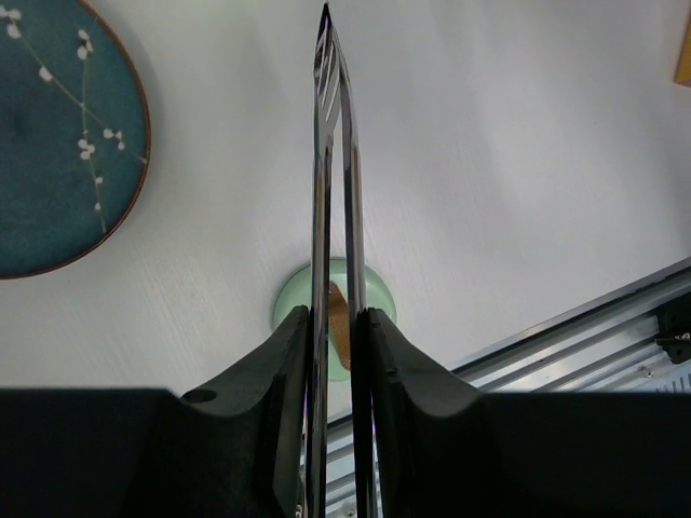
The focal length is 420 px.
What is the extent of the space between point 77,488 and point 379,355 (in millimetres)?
78

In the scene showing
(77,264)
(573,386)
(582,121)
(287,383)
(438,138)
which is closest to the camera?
(287,383)

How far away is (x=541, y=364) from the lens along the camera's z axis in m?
0.430

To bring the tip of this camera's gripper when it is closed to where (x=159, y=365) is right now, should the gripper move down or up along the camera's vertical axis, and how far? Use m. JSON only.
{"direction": "down", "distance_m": 0.068}

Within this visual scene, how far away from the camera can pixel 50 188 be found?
30.8 centimetres

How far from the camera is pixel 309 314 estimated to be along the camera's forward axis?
136mm

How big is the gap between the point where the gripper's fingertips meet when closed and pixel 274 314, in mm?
218

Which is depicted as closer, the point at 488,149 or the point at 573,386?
the point at 488,149

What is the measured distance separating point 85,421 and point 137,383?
1.208 ft

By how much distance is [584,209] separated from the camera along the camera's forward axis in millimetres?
413

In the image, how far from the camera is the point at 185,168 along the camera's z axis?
33.5cm

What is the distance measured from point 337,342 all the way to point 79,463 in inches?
12.73

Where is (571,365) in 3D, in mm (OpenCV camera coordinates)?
(235, 107, 438)

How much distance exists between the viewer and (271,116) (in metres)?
0.342

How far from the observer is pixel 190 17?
1.047 feet

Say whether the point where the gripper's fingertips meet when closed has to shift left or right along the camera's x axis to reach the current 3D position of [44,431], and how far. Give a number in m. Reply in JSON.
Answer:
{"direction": "left", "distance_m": 0.022}

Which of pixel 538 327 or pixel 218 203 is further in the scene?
pixel 538 327

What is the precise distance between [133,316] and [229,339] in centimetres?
8.0

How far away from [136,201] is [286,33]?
7.06 inches

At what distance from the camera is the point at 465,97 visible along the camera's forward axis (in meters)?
0.371

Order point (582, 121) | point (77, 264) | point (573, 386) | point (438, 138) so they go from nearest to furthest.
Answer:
point (77, 264), point (438, 138), point (582, 121), point (573, 386)

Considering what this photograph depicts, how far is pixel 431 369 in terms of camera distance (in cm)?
9.1

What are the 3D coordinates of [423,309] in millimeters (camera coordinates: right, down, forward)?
(72, 43, 395)

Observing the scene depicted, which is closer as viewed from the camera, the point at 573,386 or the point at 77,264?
the point at 77,264

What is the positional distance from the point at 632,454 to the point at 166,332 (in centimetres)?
36.7

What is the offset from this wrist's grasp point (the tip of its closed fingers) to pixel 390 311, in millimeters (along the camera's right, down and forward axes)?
(40, 23, 220)

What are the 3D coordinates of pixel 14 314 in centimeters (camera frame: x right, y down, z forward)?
(-26.1, 4.1, 32.7)
